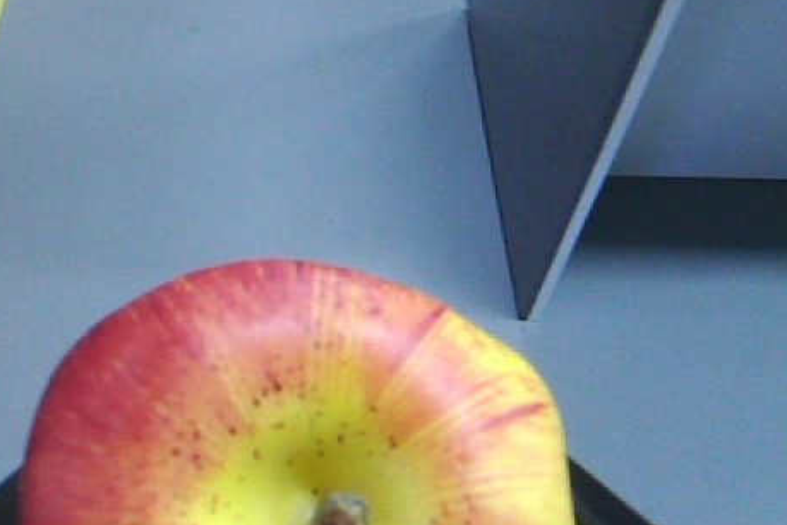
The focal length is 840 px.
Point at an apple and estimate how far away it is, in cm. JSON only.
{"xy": [297, 506], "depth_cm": 9.6}
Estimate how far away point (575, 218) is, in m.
1.093
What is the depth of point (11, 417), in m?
1.182
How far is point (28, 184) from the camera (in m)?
1.434
